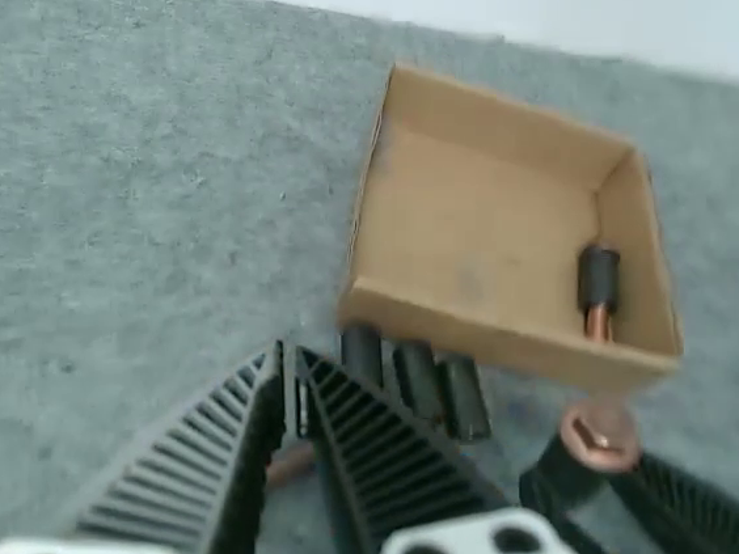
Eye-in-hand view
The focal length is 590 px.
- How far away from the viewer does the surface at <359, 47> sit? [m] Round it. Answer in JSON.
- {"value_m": 0.38}
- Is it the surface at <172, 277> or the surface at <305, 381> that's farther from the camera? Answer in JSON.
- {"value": "surface at <172, 277>"}
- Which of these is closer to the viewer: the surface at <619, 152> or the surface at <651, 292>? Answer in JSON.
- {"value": "surface at <651, 292>"}
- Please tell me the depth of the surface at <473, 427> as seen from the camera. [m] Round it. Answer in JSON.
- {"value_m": 0.24}
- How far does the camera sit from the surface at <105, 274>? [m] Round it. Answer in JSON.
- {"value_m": 0.25}
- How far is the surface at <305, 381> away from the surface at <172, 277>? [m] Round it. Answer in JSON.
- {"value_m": 0.16}
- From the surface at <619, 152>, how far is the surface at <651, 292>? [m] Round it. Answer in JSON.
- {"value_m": 0.10}
